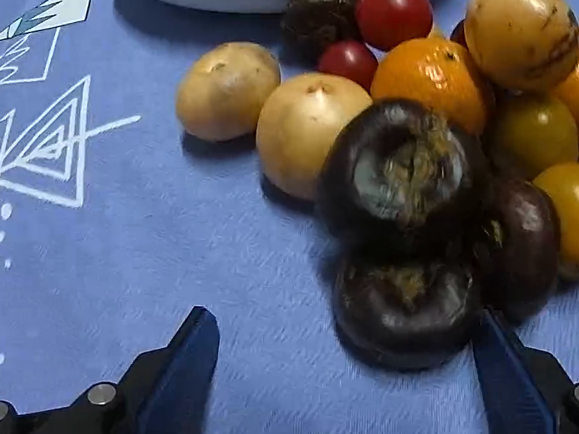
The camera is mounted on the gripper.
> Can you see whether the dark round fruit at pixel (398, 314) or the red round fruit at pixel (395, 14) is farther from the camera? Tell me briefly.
My answer is the red round fruit.
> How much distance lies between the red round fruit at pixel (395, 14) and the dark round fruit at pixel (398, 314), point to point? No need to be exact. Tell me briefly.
It's about 5 inches.
